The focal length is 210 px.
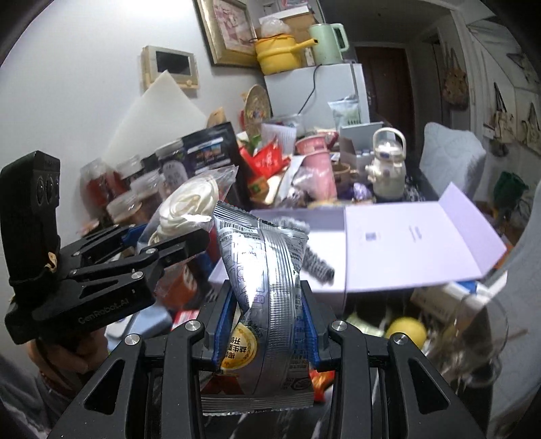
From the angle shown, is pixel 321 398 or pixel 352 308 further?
pixel 352 308

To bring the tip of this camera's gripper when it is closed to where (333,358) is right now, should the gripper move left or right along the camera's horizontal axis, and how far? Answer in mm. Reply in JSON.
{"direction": "right", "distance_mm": 23}

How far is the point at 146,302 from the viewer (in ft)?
0.312

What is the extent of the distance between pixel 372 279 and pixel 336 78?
974 mm

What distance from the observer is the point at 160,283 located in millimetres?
316

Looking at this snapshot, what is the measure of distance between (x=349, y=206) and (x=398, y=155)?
211 millimetres

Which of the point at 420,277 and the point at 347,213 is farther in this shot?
the point at 347,213

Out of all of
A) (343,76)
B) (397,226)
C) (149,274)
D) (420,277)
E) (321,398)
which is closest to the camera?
(149,274)

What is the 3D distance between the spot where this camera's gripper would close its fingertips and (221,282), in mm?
217

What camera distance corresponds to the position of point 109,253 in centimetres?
14.7

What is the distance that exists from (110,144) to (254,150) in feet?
1.583

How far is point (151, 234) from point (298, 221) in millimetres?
349

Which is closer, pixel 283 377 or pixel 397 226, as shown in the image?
pixel 283 377

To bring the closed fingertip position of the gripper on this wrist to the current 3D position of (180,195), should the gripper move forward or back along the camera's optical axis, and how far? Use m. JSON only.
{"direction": "forward", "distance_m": 0.038}

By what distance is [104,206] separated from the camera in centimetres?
34.5

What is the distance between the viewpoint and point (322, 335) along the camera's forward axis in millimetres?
70

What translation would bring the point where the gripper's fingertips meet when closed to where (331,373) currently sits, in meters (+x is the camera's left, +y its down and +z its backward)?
(-0.078, 0.137, -0.069)

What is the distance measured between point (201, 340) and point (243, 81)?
1130 mm

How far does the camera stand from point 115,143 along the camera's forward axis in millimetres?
369

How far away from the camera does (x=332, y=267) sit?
1.215ft

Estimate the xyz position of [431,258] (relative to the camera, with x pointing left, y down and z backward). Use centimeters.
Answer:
(-24.7, 4.2, -23.8)

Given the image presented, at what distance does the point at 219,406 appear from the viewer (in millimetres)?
92

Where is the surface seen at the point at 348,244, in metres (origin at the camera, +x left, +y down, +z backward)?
(-0.136, 0.024, -0.329)

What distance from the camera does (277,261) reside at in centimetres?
10.6

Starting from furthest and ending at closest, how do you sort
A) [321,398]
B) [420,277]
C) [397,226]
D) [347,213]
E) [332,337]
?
[347,213] > [397,226] > [420,277] > [321,398] > [332,337]

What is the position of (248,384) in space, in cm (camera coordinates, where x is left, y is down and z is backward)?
(0.9, 8.3, -8.9)

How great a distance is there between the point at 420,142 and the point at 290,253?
3.959 m
